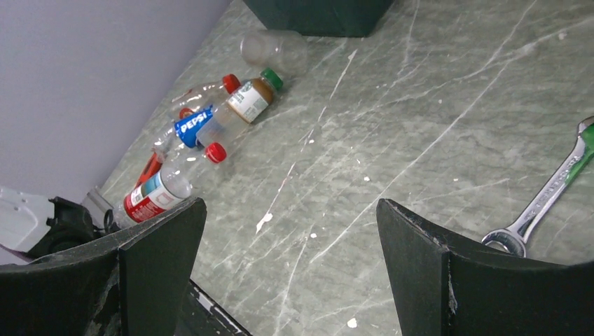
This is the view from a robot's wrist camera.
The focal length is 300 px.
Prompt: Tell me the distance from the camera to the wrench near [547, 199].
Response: 26.7 centimeters

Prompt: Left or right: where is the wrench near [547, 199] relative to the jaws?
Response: right

